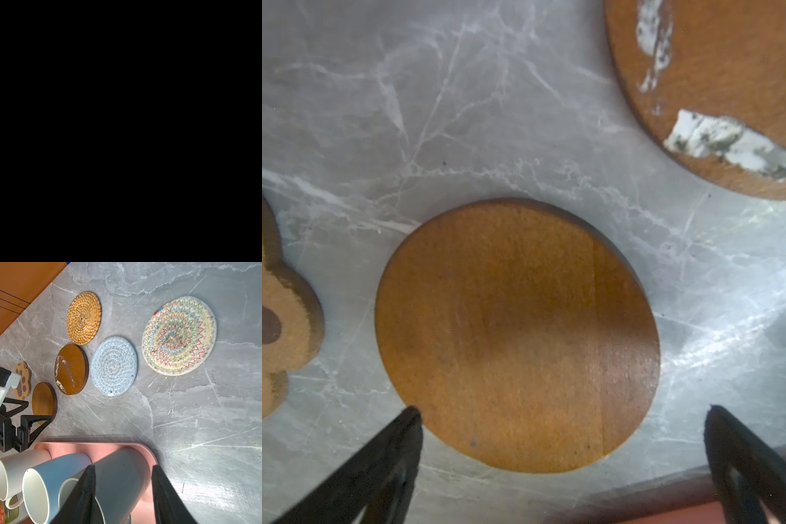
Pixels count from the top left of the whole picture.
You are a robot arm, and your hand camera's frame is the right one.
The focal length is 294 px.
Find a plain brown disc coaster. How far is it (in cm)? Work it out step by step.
Location: (514, 336)
Endpoints: (423, 224), (615, 449)
Size in pixels = √((615 − 423)² + (449 − 224)²) = 296 px
Actual size ≈ 10.5 cm
Depth = focal length × actual size / size in pixels = 294 × 10.5 / 296 = 10.4 cm
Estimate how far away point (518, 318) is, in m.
0.102
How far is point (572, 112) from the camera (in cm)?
9.1
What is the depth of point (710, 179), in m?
0.082
